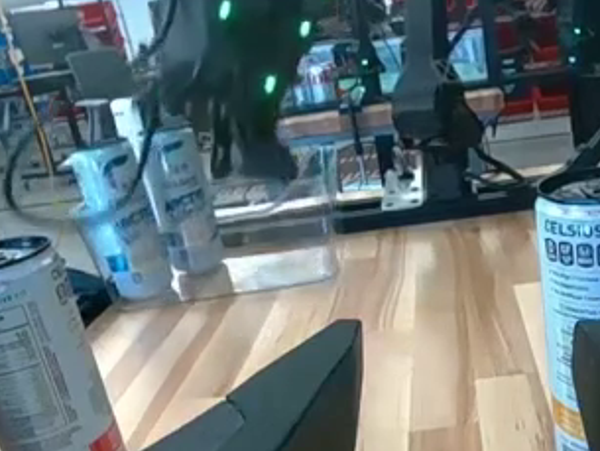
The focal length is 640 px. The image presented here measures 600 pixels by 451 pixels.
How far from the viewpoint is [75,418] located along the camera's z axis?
1.195 ft

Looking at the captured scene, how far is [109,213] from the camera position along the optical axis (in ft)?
2.123

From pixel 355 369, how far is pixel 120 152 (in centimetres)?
56.8

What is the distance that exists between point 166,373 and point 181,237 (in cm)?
16.1

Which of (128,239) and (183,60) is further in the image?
(128,239)

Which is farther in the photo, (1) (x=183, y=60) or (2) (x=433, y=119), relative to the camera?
(2) (x=433, y=119)

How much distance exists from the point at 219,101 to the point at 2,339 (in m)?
0.268

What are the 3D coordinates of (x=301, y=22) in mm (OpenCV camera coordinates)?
(4, -168, 540)

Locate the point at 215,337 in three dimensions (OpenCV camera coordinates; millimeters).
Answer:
(-71, 98, 579)

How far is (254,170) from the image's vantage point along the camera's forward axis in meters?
0.561

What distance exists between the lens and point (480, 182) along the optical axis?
76.5cm

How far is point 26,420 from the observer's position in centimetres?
35.5

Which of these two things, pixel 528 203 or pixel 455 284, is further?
pixel 528 203

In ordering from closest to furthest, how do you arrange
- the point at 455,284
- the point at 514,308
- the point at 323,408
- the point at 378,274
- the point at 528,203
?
the point at 323,408, the point at 514,308, the point at 455,284, the point at 378,274, the point at 528,203

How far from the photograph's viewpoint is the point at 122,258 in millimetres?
660

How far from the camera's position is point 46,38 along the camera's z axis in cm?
418.9

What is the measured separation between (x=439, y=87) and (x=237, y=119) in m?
0.244

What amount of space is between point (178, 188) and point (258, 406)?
576 millimetres

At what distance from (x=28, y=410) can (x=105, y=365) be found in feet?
0.736

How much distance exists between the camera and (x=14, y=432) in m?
0.357

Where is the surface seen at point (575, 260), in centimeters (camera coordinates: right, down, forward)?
(11.8, 1.5, 25.8)

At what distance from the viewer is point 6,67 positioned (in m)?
4.164

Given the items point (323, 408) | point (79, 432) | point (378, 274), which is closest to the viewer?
point (323, 408)
